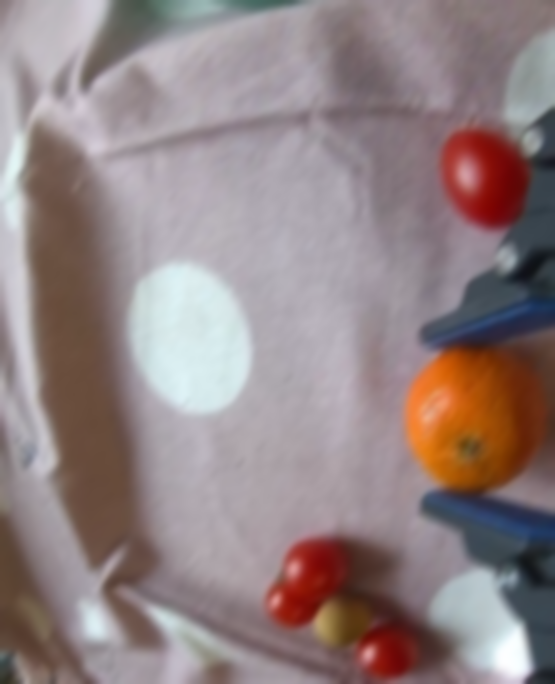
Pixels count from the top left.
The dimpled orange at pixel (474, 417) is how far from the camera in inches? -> approximately 3.7 in
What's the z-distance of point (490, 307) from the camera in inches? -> approximately 3.2 in
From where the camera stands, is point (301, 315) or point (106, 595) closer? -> point (301, 315)
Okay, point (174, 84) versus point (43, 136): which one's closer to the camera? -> point (174, 84)
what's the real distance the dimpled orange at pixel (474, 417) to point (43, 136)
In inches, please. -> approximately 8.8 in
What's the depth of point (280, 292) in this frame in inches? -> approximately 6.0 in
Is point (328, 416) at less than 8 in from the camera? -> yes
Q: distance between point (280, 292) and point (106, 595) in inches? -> approximately 8.8 in
